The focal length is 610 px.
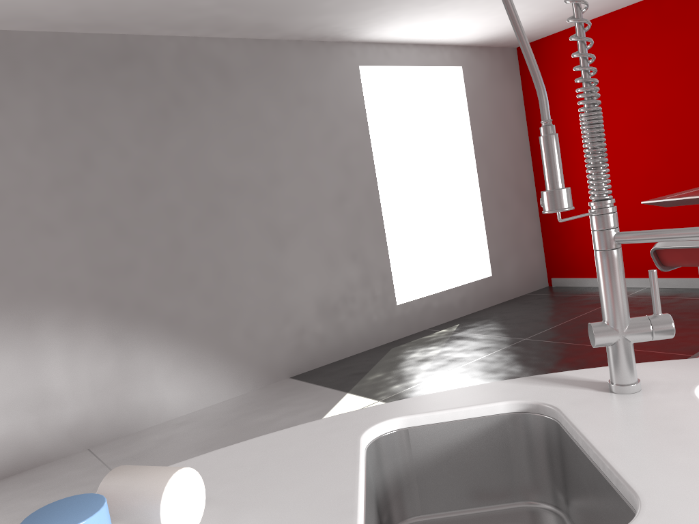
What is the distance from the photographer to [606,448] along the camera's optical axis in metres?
0.80

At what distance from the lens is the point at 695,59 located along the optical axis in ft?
16.8

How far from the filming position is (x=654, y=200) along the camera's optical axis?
3312mm

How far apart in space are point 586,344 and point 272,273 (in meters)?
2.35

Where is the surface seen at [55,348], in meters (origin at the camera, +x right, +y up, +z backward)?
(-1.81, -0.54, -3.72)

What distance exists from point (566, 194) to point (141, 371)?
12.1 feet

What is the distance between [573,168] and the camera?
6.20 metres

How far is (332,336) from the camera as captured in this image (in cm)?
496

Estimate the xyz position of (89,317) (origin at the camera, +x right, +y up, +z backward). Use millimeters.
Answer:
(-1648, -353, -3841)

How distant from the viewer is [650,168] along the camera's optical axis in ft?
18.3

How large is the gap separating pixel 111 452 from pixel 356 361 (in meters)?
1.93

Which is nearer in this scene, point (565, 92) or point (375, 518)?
point (375, 518)

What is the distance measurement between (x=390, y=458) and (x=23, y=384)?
10.8 ft

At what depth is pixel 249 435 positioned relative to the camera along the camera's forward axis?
358cm

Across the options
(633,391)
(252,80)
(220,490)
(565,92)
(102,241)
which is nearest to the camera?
(220,490)

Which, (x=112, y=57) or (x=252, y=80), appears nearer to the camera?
(x=112, y=57)

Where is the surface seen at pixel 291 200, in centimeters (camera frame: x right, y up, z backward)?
(-45, 48, -475)

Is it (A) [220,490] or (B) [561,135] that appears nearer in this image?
(A) [220,490]

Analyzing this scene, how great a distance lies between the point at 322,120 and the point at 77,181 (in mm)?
1982

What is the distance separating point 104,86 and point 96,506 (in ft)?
12.6

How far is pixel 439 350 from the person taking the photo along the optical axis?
4780 millimetres

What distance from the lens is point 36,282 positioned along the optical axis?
144 inches

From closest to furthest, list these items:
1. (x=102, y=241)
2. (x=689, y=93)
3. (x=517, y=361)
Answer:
(x=102, y=241) → (x=517, y=361) → (x=689, y=93)
